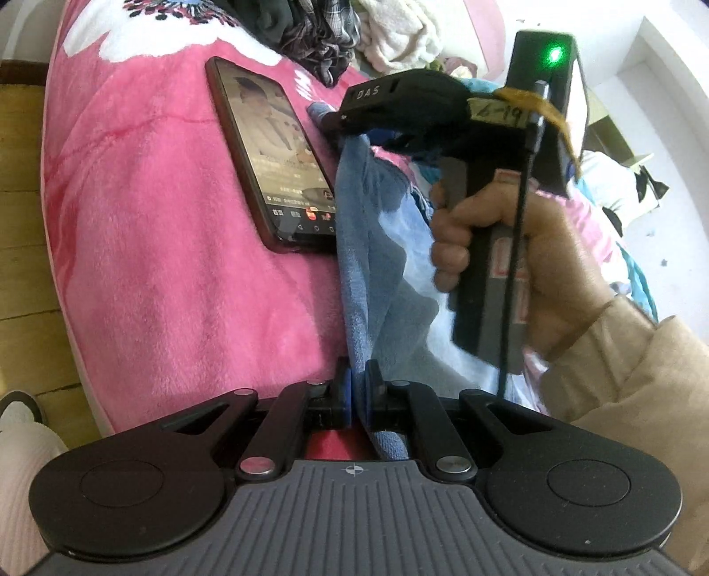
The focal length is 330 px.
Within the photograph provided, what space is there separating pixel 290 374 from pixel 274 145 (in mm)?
132

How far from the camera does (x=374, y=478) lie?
6.0 centimetres

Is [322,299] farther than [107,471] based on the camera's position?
Yes

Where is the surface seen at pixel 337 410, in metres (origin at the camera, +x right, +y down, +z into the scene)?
(-0.006, 0.036, 0.099)

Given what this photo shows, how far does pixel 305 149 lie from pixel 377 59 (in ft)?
1.594

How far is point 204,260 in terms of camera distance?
0.401 feet

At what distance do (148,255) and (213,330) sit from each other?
1.52 inches

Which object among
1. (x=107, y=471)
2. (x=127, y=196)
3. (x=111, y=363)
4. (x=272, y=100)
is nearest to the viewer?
(x=107, y=471)

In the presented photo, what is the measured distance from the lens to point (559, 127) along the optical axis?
0.410 feet

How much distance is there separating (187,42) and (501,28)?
4.329 feet

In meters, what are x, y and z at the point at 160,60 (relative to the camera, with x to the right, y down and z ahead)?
(-0.120, -0.144, 0.142)

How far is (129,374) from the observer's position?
0.089 m

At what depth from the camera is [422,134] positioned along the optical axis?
0.176 metres

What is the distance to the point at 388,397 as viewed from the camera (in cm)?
10.6

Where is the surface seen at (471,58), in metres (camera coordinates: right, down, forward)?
(0.441, -0.896, 0.987)

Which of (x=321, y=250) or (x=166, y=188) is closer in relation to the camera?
(x=166, y=188)

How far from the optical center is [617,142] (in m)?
1.431

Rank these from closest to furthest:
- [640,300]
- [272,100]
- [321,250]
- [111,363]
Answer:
[111,363]
[321,250]
[272,100]
[640,300]

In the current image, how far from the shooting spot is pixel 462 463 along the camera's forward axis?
0.198 ft

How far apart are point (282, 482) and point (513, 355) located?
150 mm

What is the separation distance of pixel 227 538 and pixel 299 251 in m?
0.140

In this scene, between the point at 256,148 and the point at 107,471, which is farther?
the point at 256,148

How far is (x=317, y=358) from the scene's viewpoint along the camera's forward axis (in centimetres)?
14.3
